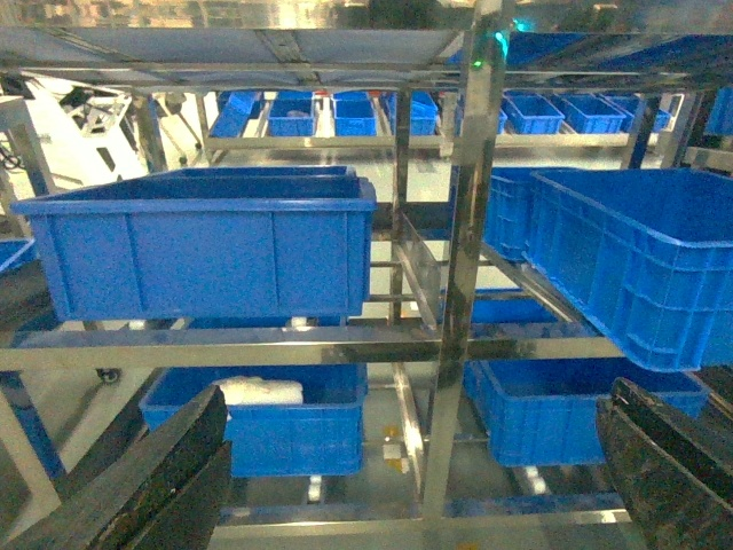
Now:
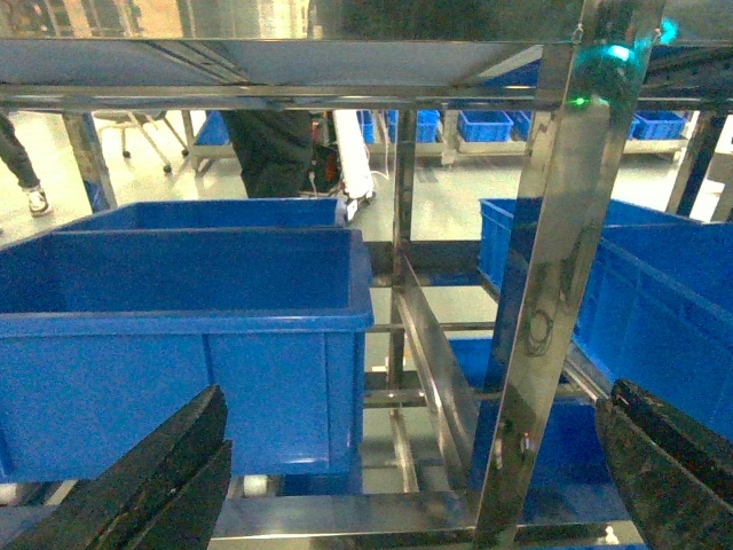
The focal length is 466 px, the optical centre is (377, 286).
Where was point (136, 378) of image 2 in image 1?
[228, 242]
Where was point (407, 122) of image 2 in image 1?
[402, 104]
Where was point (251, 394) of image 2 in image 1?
[299, 255]
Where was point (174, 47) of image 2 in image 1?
[275, 33]
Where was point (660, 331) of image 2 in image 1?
[569, 230]
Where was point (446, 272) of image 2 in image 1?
[435, 228]
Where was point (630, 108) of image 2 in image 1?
[504, 63]
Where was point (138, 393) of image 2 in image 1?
[228, 253]
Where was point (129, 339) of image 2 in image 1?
[227, 215]
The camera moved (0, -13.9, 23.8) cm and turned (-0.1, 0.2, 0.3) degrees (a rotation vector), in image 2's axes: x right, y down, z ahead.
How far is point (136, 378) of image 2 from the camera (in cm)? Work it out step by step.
Same point in image 1: (228, 242)
Lens distortion: small
Without the rotation = (228, 242) rotated by (0.1, -0.2, -0.3) degrees = (226, 242)
Shift in y = 242 − 378 = -136 px
Pixels from centre = 242 − 286 = -44 px
Depth = (focal length × move down − pixels from centre × move ahead) ÷ shift = (466 × (-13.9) − (-44) × 23.8) ÷ (-136) = (-6477.4 − (-1047.2)) ÷ (-136) = -5430.2 ÷ (-136) = 39.9 cm
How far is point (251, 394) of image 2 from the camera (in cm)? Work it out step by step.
Same point in image 1: (299, 255)
Lens distortion: small
Without the rotation = (299, 255) rotated by (0.1, -0.2, -0.3) degrees = (297, 255)
Shift in y = 255 − 394 = -139 px
Pixels from centre = 255 − 286 = -31 px
Depth = (focal length × move down − pixels from centre × move ahead) ÷ shift = (466 × (-13.9) − (-31) × 23.8) ÷ (-139) = (-6477.4 − (-737.8)) ÷ (-139) = -5739.6 ÷ (-139) = 41.3 cm
